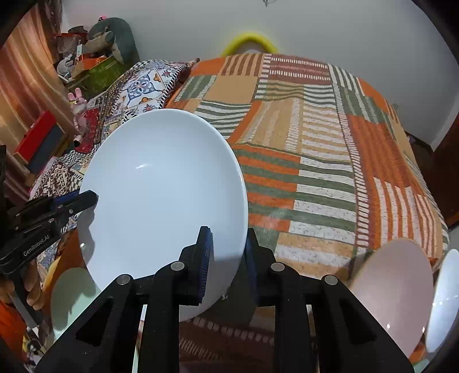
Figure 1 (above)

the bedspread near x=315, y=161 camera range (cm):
21.5
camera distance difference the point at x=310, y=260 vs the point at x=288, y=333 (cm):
10.4
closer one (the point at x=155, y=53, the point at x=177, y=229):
point at x=177, y=229
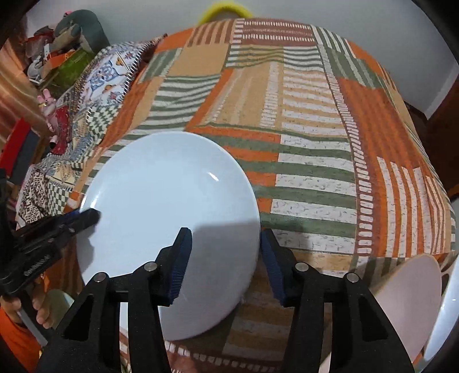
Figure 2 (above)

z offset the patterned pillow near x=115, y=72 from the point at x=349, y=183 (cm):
21.7
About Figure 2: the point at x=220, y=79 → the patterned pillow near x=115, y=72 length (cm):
33.8
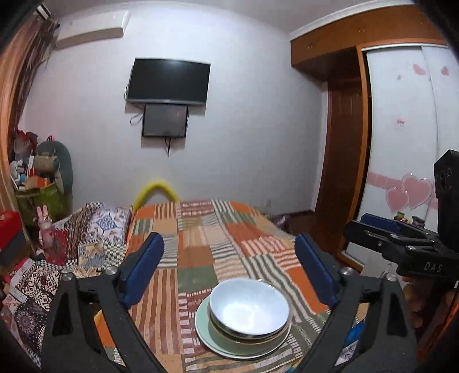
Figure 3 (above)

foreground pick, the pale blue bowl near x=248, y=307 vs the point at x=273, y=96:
pale blue bowl near x=248, y=307
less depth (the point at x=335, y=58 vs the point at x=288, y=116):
point at x=335, y=58
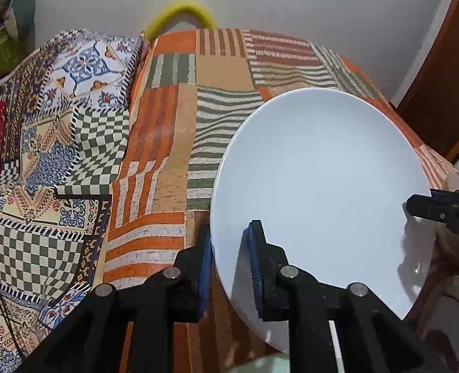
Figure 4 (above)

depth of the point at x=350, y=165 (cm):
15.6
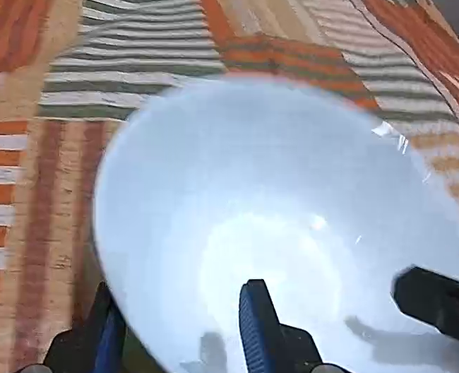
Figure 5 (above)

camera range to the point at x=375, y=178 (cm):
18.5
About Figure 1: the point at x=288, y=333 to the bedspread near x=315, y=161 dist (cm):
22.1
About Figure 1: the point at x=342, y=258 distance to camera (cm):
13.5
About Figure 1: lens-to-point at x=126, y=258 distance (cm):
14.0
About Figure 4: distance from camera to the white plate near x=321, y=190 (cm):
14.8
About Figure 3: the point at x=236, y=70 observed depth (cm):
156.0
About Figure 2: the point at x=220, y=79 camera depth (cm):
27.4
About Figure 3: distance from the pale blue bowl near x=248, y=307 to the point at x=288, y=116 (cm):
209.0
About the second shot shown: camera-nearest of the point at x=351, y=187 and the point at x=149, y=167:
point at x=351, y=187
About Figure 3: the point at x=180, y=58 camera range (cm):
131.7
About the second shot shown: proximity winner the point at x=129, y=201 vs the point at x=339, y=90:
point at x=129, y=201
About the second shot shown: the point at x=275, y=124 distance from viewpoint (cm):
17.8
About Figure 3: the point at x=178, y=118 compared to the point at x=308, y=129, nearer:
point at x=178, y=118
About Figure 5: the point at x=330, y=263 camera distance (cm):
18.3
